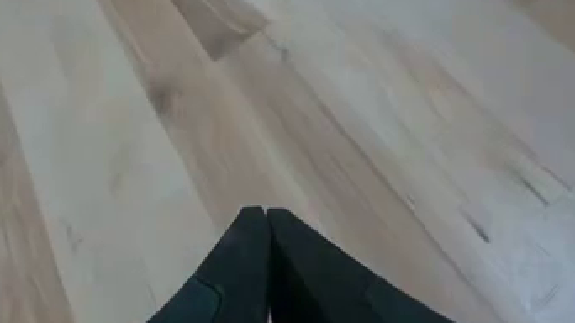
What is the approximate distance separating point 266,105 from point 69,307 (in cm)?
14.5

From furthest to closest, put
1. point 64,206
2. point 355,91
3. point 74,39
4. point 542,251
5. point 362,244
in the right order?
point 74,39 → point 64,206 → point 355,91 → point 362,244 → point 542,251

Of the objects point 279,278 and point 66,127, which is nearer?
point 279,278

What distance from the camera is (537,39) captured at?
0.259 meters

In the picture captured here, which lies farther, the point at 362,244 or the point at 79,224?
the point at 79,224

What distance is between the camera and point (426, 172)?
0.813 feet

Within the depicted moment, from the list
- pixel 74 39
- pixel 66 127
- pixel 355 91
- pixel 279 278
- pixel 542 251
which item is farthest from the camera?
pixel 74 39

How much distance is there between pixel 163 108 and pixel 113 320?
0.387 feet

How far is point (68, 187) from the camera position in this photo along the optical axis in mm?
304

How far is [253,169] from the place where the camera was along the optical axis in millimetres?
274

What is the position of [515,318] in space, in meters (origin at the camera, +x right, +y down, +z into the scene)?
(0.082, 0.057, 0.216)

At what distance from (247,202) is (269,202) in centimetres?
1.1

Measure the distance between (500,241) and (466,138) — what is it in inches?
1.83

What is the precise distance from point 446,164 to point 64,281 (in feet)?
0.647

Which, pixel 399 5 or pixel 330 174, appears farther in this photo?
pixel 399 5

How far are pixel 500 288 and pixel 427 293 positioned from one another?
2.6cm

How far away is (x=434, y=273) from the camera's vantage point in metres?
0.230

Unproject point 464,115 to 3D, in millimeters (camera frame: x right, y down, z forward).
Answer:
(77, -21, 254)

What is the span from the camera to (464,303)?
0.222 m

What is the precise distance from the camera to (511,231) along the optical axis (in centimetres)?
22.9

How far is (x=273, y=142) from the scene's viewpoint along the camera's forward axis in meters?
0.277

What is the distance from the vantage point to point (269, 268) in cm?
8.3

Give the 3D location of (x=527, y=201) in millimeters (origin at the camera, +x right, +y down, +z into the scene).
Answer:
(94, 15, 232)
